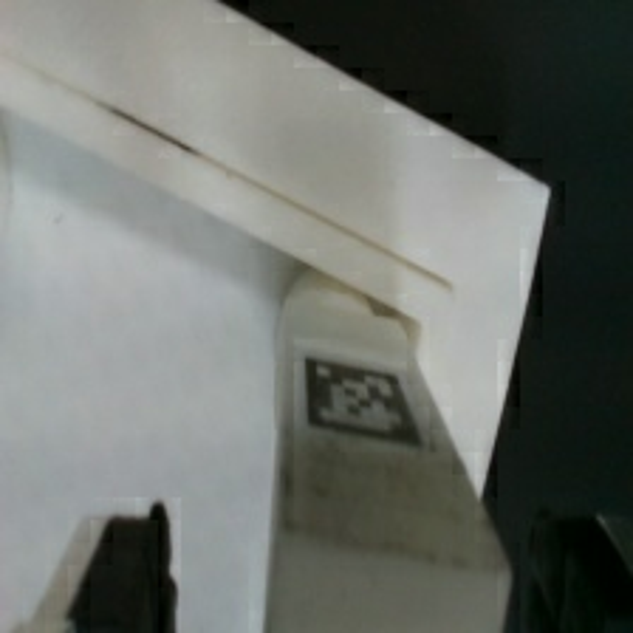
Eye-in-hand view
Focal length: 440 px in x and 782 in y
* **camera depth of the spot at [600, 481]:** 6in
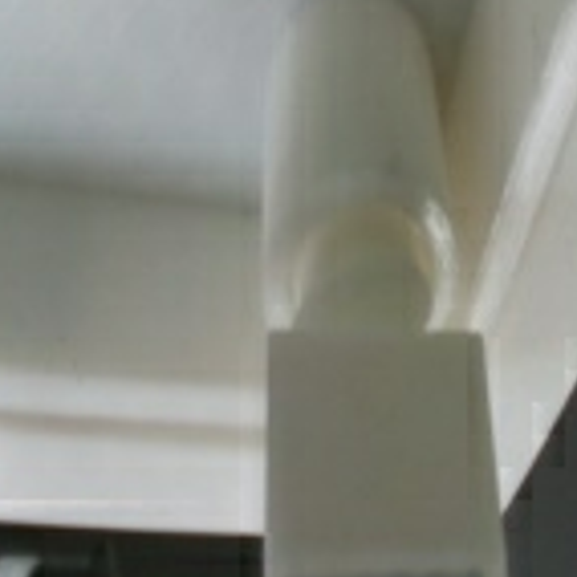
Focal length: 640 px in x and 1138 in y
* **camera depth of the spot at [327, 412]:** 3in
